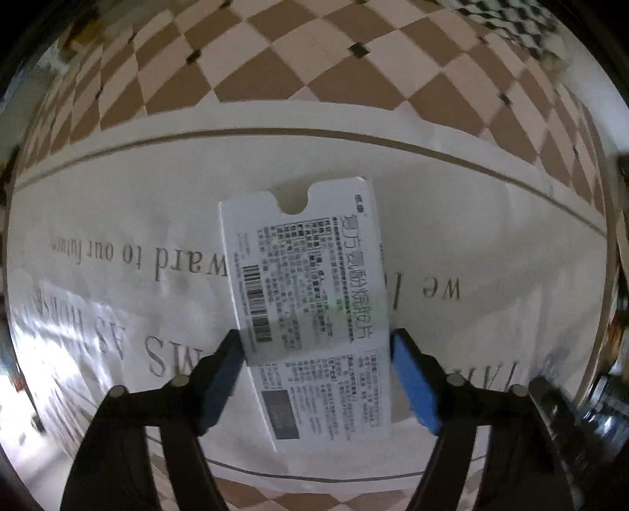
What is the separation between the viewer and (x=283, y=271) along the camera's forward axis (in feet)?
0.372

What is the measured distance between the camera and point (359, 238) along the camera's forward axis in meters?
0.114

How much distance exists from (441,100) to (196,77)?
183 millimetres

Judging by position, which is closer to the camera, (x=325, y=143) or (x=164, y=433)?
(x=164, y=433)

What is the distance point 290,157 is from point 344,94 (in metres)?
0.058

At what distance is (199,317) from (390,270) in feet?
0.381

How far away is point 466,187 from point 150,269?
0.213 metres

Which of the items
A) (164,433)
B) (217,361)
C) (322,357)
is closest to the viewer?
(164,433)

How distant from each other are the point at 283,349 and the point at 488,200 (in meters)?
0.160

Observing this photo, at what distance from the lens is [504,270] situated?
0.131 m

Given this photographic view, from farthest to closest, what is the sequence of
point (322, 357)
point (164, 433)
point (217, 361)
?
1. point (322, 357)
2. point (217, 361)
3. point (164, 433)

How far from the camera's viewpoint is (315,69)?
0.125 m

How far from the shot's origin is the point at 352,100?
0.414ft

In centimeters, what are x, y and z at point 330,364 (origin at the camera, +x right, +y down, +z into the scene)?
(0.6, 5.0, 11.5)

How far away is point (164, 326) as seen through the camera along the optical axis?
132 millimetres

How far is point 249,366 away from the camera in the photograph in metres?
0.114

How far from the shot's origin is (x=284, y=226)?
4.43 inches

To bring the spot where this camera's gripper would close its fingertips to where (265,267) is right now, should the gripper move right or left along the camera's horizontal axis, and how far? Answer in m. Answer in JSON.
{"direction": "left", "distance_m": 0.025}

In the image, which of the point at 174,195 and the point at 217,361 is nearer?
the point at 217,361

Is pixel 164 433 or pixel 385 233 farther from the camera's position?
pixel 385 233

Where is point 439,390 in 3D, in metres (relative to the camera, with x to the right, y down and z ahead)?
(0.045, 0.046, 0.071)

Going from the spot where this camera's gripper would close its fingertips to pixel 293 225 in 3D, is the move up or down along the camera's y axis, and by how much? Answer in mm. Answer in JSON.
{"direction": "up", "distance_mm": 54}

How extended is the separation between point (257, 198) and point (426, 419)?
0.121m

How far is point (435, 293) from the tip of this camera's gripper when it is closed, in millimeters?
73

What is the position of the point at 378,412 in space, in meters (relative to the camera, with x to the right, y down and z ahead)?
(0.035, 0.084, 0.116)

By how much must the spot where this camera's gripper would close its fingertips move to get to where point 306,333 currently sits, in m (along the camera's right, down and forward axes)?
(-0.005, -0.002, -0.016)

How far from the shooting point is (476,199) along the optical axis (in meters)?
0.130
